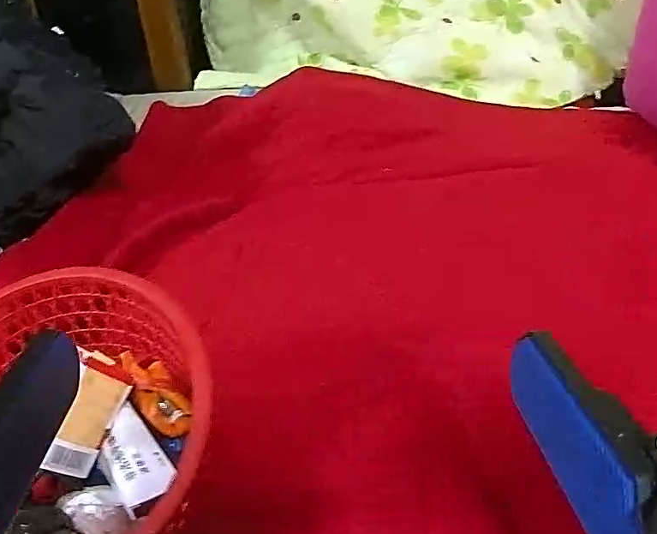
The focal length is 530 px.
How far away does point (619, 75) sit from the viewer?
918 millimetres

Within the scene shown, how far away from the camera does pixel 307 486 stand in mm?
359

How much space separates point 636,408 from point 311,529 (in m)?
0.258

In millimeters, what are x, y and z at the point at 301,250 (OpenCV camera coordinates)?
(-31, -18, 591)

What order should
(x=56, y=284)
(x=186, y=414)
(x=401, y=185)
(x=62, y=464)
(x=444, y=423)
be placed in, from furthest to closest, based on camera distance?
(x=401, y=185) → (x=444, y=423) → (x=56, y=284) → (x=186, y=414) → (x=62, y=464)

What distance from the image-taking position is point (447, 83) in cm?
94.7

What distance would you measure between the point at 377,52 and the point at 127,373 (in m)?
0.824

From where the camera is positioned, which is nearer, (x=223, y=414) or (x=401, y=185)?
(x=223, y=414)

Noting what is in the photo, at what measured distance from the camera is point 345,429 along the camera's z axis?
394 mm

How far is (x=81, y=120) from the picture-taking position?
0.565 metres

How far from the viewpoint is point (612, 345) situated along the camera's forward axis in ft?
1.343

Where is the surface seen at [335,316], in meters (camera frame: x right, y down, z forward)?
(0.007, 0.047, 0.497)

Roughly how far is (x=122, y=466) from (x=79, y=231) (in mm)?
393

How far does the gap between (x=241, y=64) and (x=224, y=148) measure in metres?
0.485

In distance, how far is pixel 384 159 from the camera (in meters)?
0.736

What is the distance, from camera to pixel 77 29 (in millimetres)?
968

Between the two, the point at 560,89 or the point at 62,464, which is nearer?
the point at 62,464

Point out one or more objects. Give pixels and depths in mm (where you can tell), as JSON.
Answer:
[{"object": "red cloth", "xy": [379, 241], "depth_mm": 589}, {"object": "red mesh basket", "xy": [10, 335]}]
